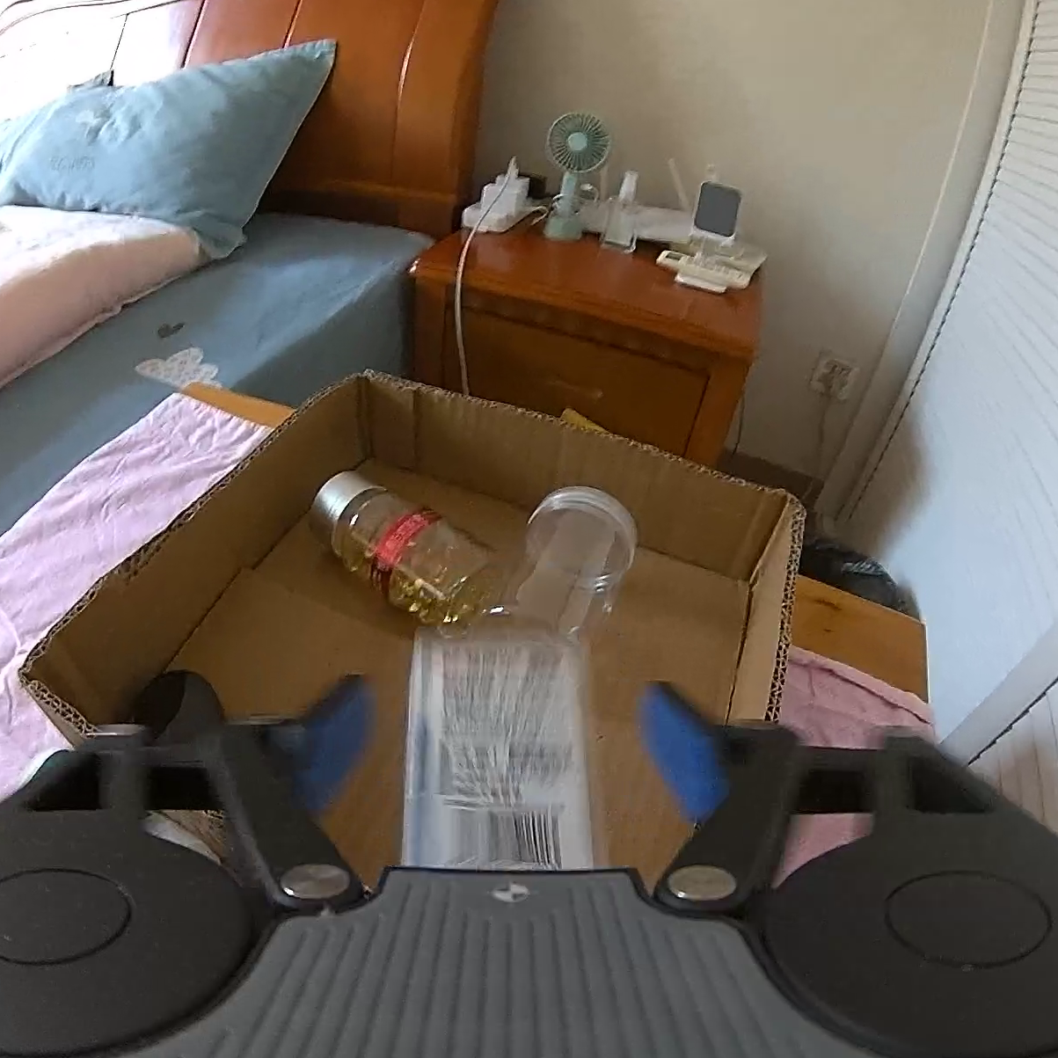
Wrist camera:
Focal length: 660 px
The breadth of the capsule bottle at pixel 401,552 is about 4.4 cm.
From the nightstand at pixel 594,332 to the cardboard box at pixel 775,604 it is 62.8 cm.
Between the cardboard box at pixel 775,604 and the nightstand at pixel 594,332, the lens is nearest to the cardboard box.
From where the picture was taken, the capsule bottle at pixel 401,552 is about 28.3 cm away.
